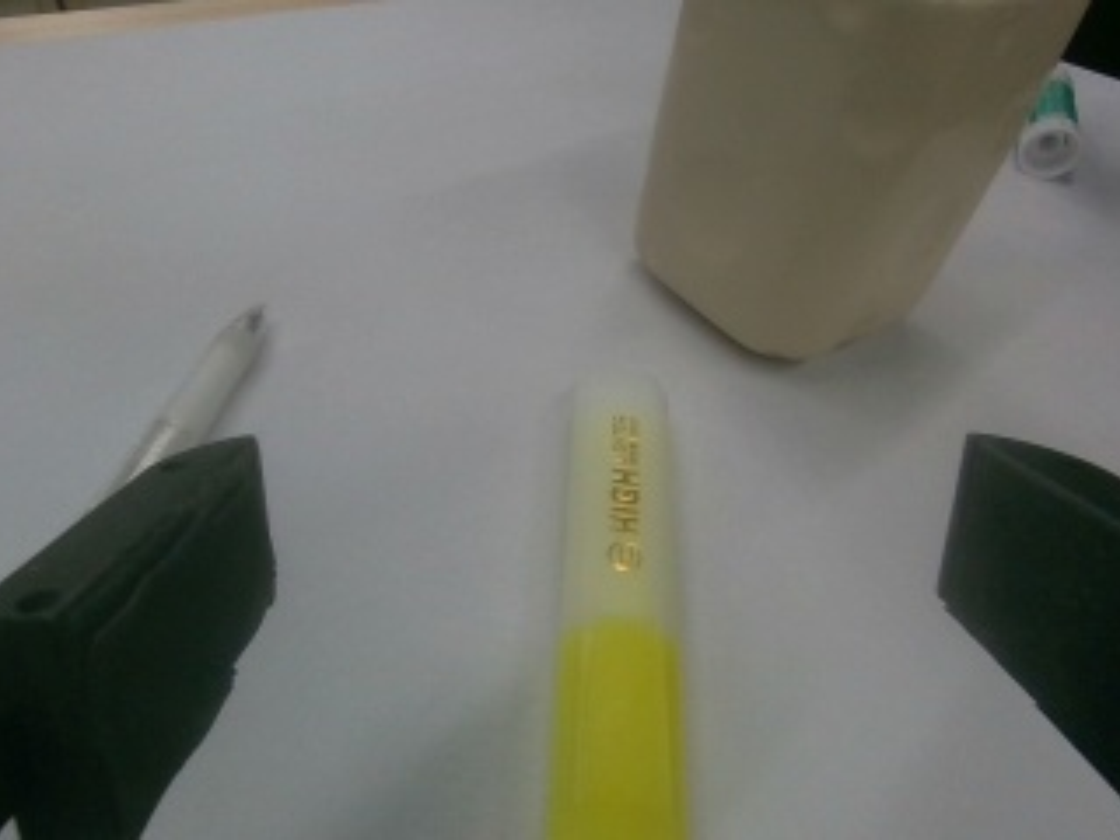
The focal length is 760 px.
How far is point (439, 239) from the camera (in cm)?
26.8
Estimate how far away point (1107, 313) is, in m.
0.29
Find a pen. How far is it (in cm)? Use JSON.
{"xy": [180, 428], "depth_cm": 18.7}
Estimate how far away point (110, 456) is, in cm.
18.6
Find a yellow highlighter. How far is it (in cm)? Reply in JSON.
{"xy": [617, 796], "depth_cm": 12.8}
